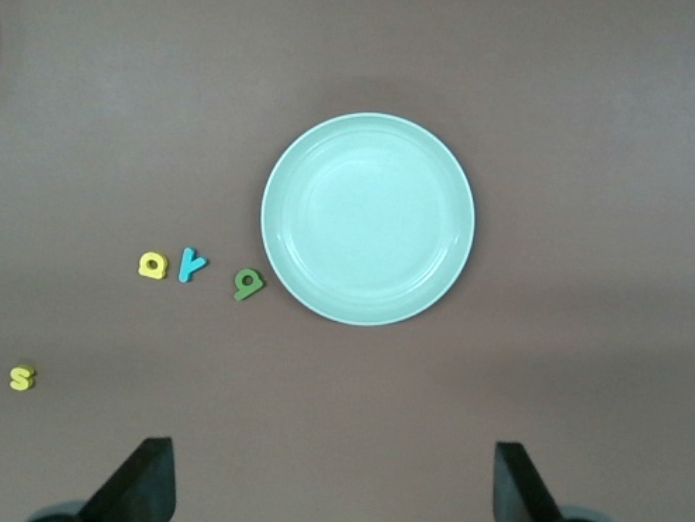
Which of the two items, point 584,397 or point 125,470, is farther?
point 584,397

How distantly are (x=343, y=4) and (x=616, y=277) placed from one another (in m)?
0.369

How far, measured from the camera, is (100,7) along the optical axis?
51.6 cm

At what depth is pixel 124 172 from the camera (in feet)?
1.773

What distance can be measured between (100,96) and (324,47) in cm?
22.0

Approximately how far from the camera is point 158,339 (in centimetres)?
56.8

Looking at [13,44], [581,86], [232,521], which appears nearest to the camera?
[581,86]

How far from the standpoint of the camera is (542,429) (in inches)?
21.76

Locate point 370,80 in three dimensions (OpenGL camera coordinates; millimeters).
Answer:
(22, 169, -508)

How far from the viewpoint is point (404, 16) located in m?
0.496

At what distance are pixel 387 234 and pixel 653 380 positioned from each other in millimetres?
309

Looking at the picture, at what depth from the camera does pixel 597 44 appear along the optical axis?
1.598 feet

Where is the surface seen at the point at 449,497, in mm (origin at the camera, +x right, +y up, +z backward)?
(108, -251, -573)

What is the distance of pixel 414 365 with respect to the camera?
1.809 ft

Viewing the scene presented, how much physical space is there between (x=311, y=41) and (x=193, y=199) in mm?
189

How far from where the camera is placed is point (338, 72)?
509 mm

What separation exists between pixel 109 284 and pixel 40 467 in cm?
22.3

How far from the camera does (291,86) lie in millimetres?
514

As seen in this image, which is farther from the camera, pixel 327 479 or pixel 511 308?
pixel 327 479

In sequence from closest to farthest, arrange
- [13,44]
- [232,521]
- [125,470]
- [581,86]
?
[125,470] → [581,86] → [13,44] → [232,521]

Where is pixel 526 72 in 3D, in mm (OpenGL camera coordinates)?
(167, 176, -496)

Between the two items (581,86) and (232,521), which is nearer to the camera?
(581,86)

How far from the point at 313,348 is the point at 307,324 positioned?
26 mm
